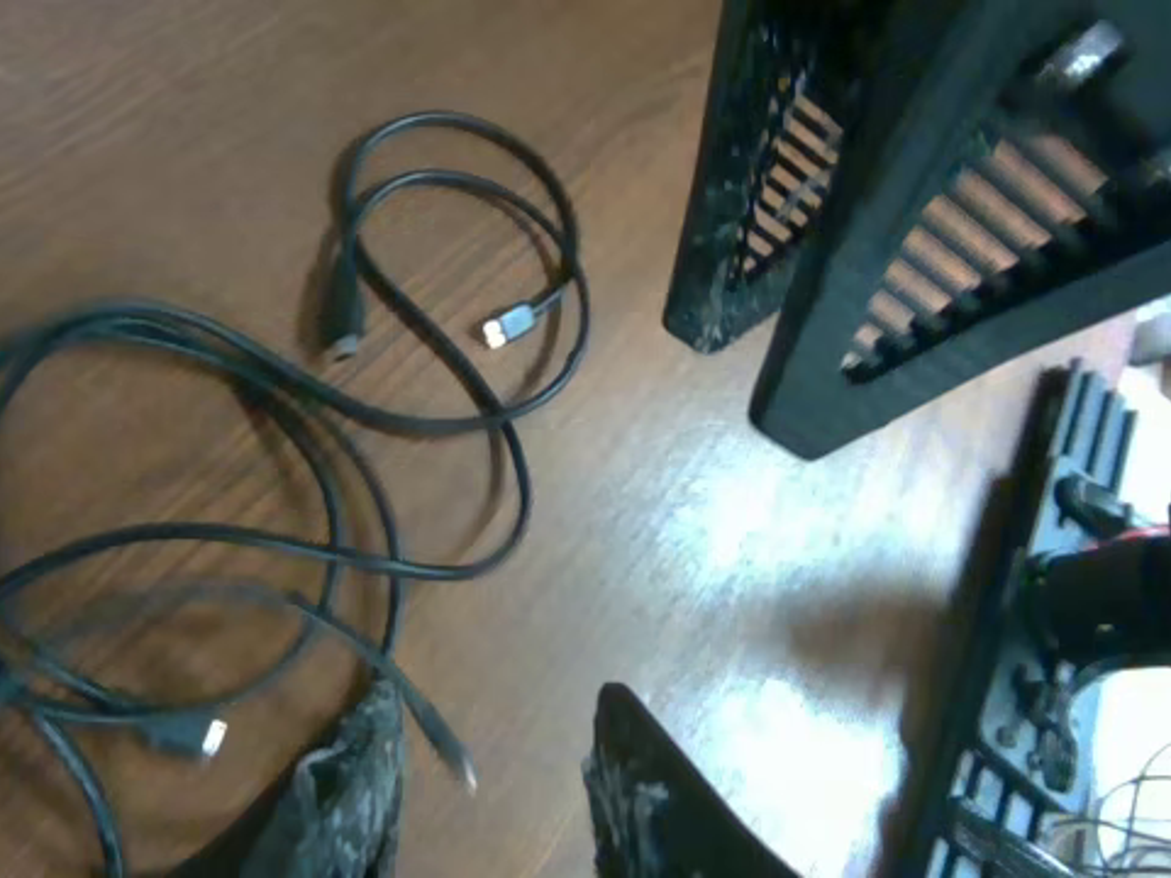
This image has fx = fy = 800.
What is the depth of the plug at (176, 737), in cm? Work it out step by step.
Physical span ≈ 2.7 cm
Endpoints: (142, 737), (223, 737)
Span in pixels = 223 - 142 = 81 px
Distance = focal length × physical span / span in pixels = 800 × 2.7 / 81 = 26.7 cm
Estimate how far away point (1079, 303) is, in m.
0.109
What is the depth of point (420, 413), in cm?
36.4
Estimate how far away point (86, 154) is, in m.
0.351
